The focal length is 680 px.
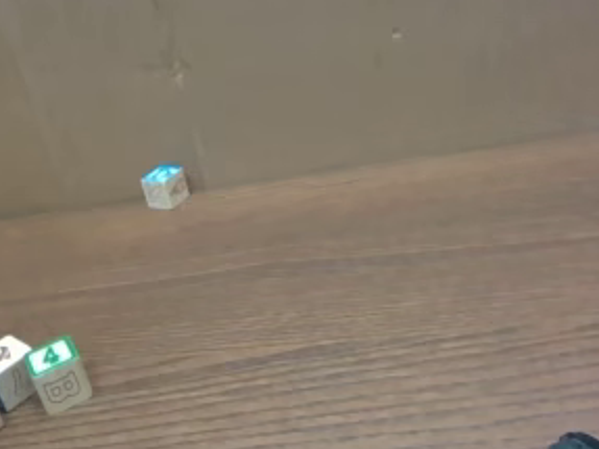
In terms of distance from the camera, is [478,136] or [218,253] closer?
[218,253]

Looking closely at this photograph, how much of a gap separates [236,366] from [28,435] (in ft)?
0.419

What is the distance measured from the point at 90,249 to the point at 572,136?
423 mm

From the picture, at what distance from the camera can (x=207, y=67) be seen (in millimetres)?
594

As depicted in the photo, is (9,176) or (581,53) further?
(9,176)

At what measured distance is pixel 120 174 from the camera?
0.650 m

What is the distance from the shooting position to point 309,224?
1.784 feet

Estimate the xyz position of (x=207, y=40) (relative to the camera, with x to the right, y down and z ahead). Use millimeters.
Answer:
(-81, -160, 583)

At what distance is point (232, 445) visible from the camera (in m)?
0.347

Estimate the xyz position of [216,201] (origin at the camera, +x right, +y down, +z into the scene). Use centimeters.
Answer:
(-7.8, -2.1, 61.9)

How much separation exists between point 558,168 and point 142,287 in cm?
33.6

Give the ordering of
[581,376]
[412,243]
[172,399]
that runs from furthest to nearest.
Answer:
[412,243]
[172,399]
[581,376]

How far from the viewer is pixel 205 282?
19.39 inches

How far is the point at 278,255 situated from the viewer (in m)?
0.508

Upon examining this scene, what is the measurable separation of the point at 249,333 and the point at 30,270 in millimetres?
239

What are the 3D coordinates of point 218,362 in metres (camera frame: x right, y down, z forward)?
(-0.050, 0.083, 0.408)

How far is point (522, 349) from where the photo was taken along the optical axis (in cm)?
37.6

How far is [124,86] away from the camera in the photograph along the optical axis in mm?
608

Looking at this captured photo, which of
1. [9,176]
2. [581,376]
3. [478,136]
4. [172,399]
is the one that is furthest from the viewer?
[9,176]

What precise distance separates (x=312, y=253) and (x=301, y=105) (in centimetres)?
16.3

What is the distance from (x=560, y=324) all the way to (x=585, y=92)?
0.269 meters

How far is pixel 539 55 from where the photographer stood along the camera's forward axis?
0.572 meters

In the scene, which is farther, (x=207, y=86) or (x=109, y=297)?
(x=207, y=86)
